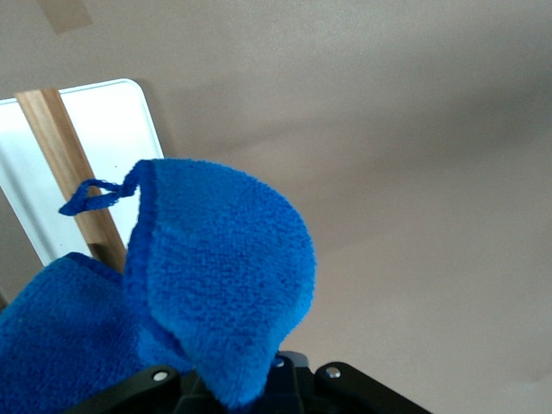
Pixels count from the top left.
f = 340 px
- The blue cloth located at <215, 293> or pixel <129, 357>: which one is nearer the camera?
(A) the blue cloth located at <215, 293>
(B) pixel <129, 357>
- (A)
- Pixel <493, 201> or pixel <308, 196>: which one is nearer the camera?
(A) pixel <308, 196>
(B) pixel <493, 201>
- (A)
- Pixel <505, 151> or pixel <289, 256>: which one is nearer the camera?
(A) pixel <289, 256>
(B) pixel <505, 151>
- (A)
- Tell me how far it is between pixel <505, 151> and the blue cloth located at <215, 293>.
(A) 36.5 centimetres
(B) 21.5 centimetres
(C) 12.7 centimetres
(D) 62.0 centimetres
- (A)
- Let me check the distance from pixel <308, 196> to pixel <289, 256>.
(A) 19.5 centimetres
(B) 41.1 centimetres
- (A)
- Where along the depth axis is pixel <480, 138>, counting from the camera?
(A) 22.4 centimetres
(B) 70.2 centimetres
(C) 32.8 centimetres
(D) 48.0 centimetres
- (C)
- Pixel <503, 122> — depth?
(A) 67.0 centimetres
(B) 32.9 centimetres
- (B)
